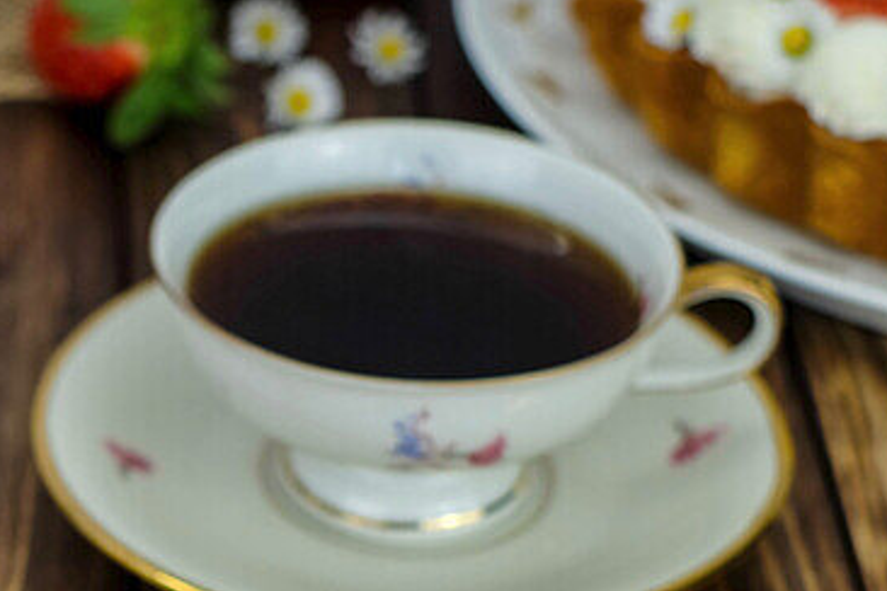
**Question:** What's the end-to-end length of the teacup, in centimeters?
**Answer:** Roughly 11.8 cm

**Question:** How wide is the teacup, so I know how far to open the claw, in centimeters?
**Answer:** Roughly 8.3 cm

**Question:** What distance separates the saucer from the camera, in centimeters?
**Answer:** Roughly 75.5 cm

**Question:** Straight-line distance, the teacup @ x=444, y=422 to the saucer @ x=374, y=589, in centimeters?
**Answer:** Roughly 3.8 cm

